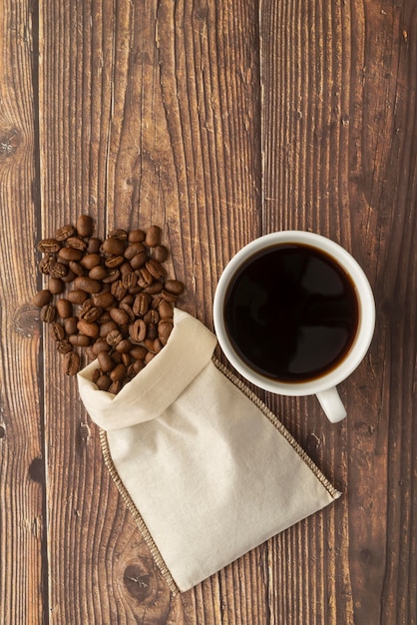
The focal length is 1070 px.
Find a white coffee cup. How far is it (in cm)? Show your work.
Pixel: (357, 342)
Opposite edges: (269, 235), (339, 420)
Apparent span = √((339 − 269)² + (420 − 235)²) = 198 px
Real span ≈ 10.5 cm
Depth = focal length × real span ÷ apparent span = 1070 × 10.5 ÷ 198 = 56.7 cm
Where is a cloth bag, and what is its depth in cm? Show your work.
Pixel: (200, 458)
Opposite edges: (144, 368), (255, 544)
Apparent span = √((255 − 144)² + (544 − 368)²) = 208 px
Real span ≈ 11.9 cm
Depth = focal length × real span ÷ apparent span = 1070 × 11.9 ÷ 208 = 61.2 cm
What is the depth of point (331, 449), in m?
0.620
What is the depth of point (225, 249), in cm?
62.0
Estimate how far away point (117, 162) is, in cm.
62.4
